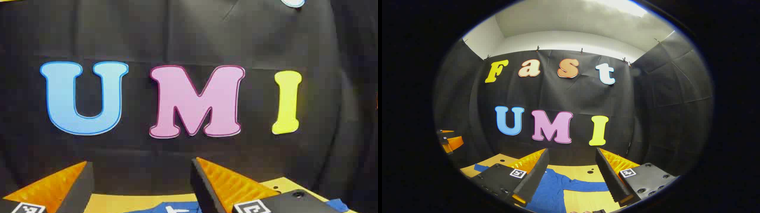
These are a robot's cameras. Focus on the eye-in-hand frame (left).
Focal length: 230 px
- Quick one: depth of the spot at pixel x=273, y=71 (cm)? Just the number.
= 87.5
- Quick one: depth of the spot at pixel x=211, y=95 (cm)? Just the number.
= 83.0
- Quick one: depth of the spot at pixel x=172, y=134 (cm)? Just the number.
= 84.0
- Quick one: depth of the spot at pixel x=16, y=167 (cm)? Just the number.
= 73.2
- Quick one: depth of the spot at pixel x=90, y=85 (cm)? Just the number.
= 75.2
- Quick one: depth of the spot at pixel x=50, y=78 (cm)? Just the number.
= 70.6
